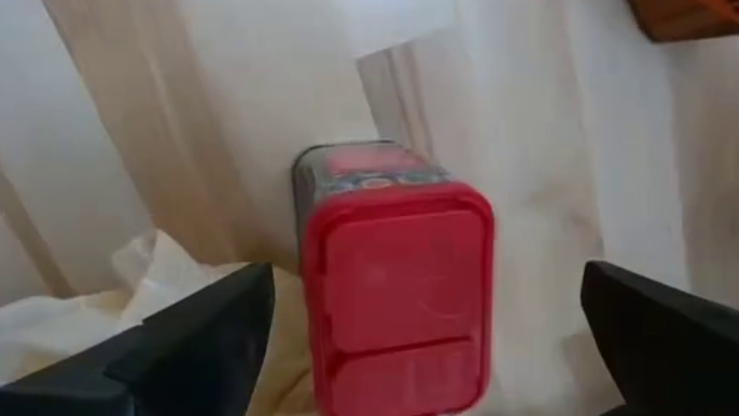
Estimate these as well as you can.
<question>The paper wad at column 42, row 354 is it farther from camera than the red lid at column 397, row 301? True or false?</question>
<answer>True.</answer>
